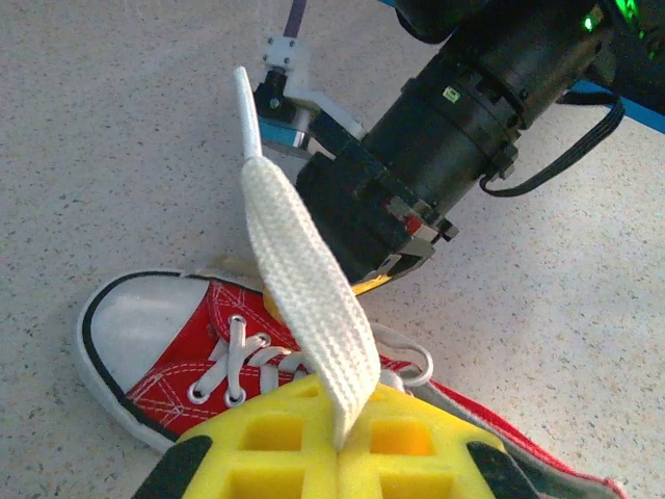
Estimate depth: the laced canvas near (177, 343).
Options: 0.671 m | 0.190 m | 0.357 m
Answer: 0.190 m
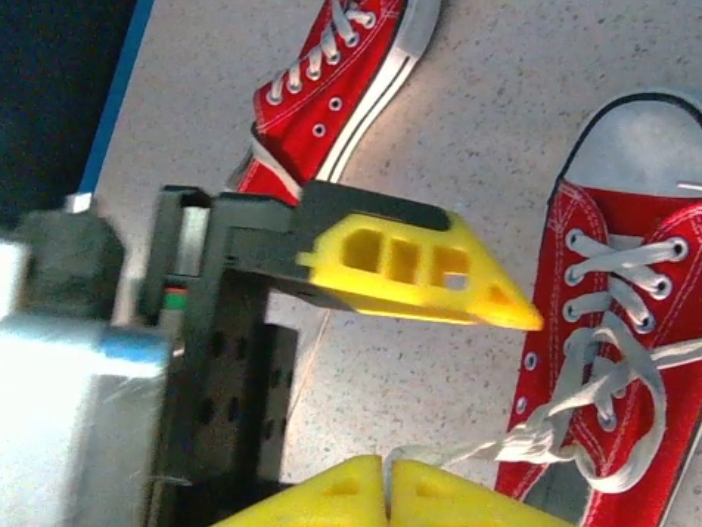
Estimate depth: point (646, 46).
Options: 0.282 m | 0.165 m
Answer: 0.282 m
